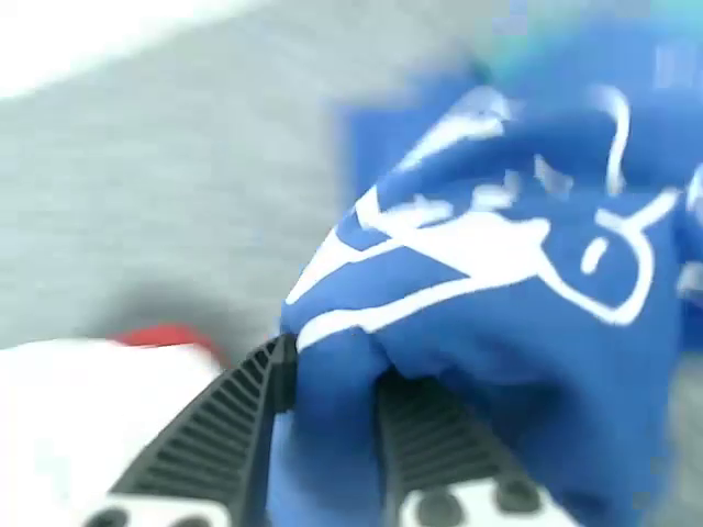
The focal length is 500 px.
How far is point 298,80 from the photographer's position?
28.3 cm

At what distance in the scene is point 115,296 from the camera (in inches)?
11.11

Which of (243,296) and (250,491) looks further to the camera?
(243,296)

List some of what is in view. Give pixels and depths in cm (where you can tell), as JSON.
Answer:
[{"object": "blue shirt", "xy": [517, 275]}, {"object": "red shirt", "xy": [166, 335], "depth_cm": 27.4}]

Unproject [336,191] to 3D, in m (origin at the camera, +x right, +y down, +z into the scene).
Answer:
(-0.003, -0.037, 0.275)

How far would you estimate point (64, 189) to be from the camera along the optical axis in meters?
0.285

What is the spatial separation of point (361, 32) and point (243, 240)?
0.133m

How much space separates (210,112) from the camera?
11.28 inches

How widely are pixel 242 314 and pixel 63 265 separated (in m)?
0.105

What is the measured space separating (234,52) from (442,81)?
0.118m

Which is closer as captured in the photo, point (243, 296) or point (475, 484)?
point (475, 484)

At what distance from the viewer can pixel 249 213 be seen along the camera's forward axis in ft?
0.920

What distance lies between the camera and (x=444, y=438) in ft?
0.305

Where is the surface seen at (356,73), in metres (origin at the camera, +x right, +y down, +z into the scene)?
(0.007, -0.102, 0.277)

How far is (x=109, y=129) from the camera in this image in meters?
0.287

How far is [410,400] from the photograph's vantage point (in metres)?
0.107
